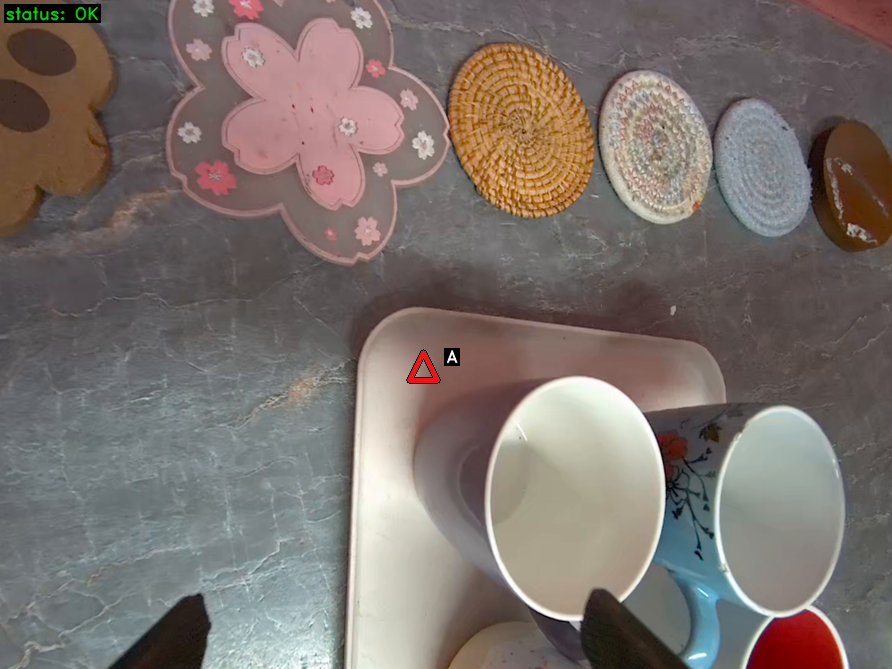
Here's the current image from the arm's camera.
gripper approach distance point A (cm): 15.6
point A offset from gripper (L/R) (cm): right: 1.9
